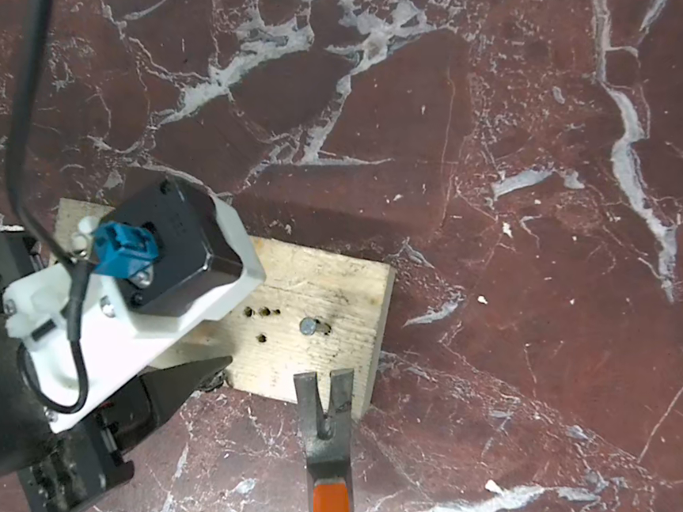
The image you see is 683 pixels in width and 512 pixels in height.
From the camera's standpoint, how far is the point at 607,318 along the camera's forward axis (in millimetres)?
299

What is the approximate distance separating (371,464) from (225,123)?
219 millimetres

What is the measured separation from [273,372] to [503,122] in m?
0.19

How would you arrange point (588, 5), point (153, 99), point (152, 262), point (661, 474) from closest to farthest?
point (152, 262)
point (661, 474)
point (588, 5)
point (153, 99)

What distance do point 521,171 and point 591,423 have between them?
0.457 ft

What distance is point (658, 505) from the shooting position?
285 mm

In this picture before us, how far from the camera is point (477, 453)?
0.30 m

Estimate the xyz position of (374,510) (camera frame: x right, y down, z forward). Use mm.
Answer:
(20, 143, 309)

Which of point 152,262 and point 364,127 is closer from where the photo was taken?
point 152,262

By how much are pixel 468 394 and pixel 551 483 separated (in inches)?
2.53

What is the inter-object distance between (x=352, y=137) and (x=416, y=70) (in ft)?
0.17

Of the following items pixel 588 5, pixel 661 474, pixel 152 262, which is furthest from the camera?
pixel 588 5

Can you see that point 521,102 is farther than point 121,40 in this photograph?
No

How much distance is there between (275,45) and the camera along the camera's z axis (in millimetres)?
349

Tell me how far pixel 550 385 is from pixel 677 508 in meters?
0.09

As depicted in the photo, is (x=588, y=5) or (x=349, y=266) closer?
(x=349, y=266)

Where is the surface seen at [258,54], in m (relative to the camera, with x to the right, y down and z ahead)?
(-0.053, -0.118, 0.350)

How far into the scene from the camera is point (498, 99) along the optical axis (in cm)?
32.2

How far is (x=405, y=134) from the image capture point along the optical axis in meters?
0.33

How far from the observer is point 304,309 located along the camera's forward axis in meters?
0.29

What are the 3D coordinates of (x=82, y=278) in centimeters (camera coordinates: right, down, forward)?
(-7.1, 0.6, 14.6)

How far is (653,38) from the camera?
31.1cm

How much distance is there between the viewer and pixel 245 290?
0.19 meters
